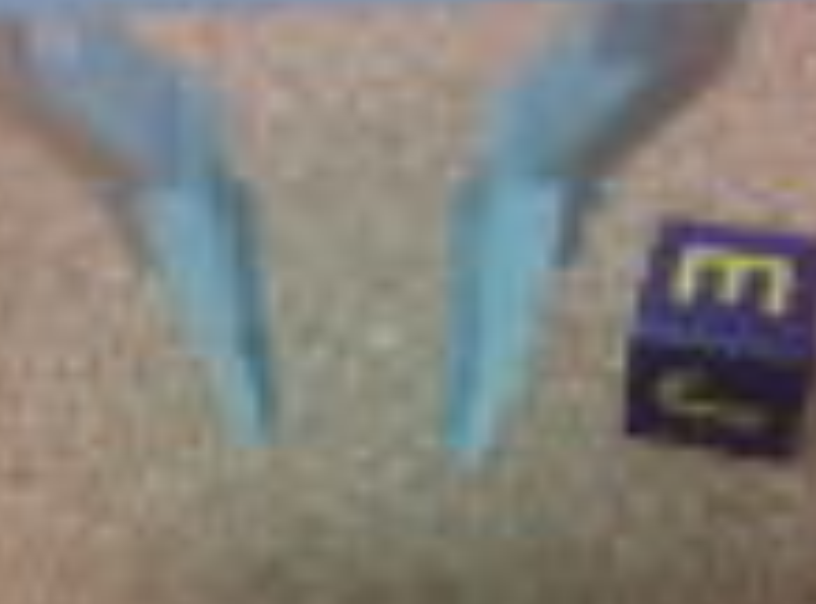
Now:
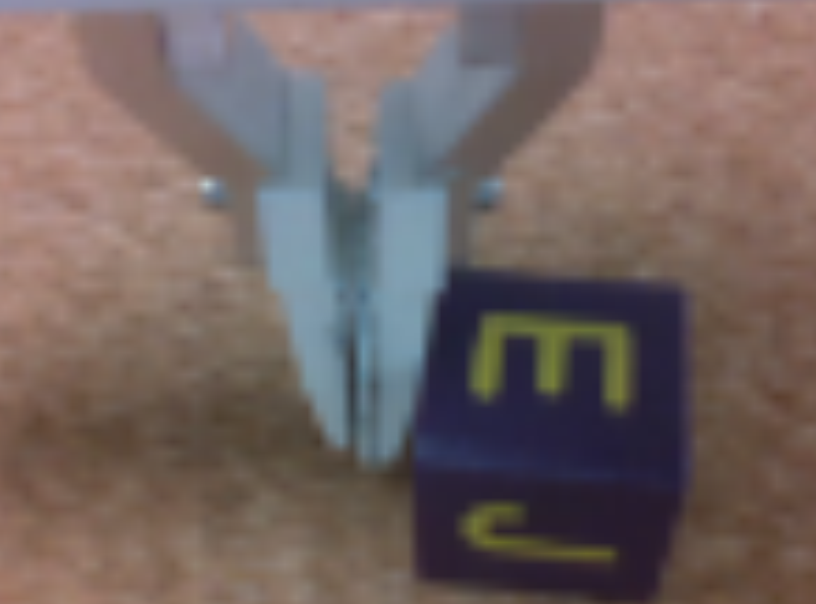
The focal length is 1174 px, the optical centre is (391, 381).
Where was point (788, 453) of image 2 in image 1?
out of view
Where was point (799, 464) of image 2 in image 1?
out of view
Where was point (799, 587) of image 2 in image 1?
out of view
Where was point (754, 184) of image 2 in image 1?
out of view
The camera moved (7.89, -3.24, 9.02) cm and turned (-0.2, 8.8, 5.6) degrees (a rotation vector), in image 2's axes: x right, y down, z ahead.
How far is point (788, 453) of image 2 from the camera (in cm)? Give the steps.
Match in image 1: out of view, so can't triangulate
Estimated depth ≈ 18.8 cm
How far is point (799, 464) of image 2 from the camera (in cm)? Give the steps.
Match in image 1: out of view, so can't triangulate
Estimated depth ≈ 18.7 cm
